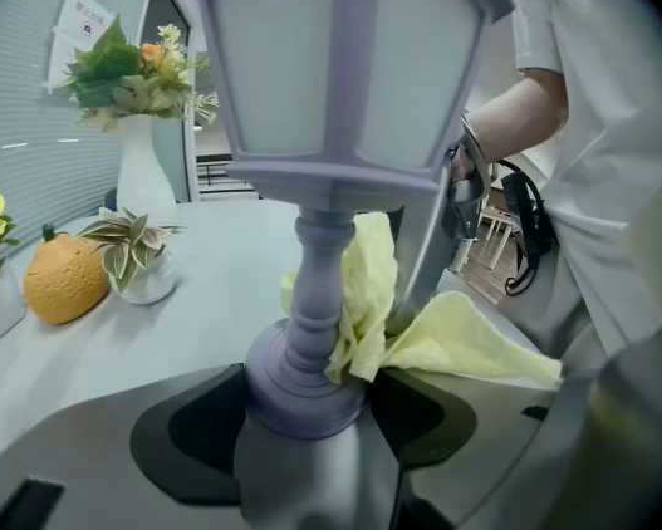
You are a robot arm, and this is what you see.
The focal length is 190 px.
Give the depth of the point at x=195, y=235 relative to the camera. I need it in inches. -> About 10.5 inches.
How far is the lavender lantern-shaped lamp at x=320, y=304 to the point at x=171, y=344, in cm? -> About 12.3 centimetres.
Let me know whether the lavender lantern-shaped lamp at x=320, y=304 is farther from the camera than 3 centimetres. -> Yes.
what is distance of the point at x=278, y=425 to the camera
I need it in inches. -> About 2.8 inches.
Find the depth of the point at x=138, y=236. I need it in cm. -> About 9.2 centimetres.
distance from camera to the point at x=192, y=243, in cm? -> About 24.3 centimetres.
